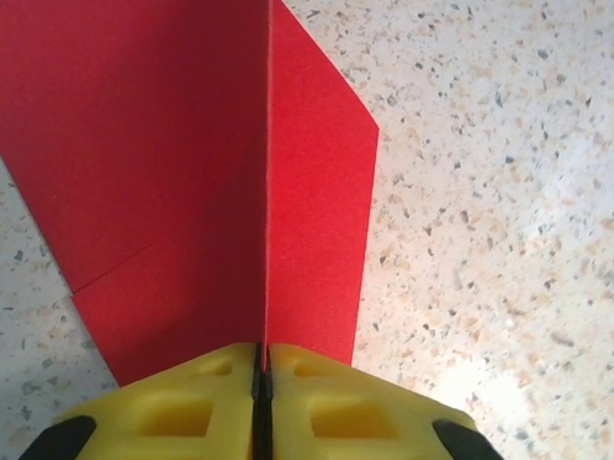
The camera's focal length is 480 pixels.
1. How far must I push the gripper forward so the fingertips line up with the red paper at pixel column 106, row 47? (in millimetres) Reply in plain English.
In the pointing direction, the distance still to close between the jaws and the red paper at pixel column 106, row 47 is 72 millimetres.
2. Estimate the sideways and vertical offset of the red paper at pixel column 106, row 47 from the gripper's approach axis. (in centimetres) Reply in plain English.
Aligning the claw with the red paper at pixel column 106, row 47 in gripper coordinates takes 4.5 centimetres to the left and 4.8 centimetres up.
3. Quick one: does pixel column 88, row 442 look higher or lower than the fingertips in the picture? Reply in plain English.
In the picture, pixel column 88, row 442 appears lower than the fingertips.
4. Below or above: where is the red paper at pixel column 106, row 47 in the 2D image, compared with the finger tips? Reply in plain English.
In the 2D image, the red paper at pixel column 106, row 47 is above the finger tips.
